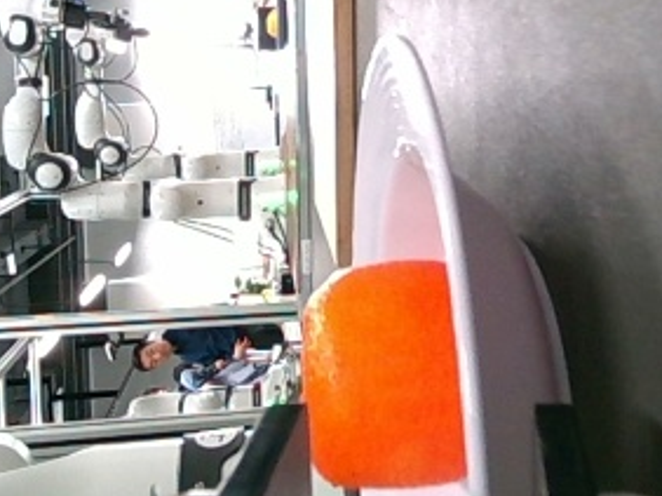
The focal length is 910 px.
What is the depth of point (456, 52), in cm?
32.6
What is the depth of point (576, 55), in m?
0.20
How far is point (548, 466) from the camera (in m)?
0.14
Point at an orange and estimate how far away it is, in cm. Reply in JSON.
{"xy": [386, 377], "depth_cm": 19.3}
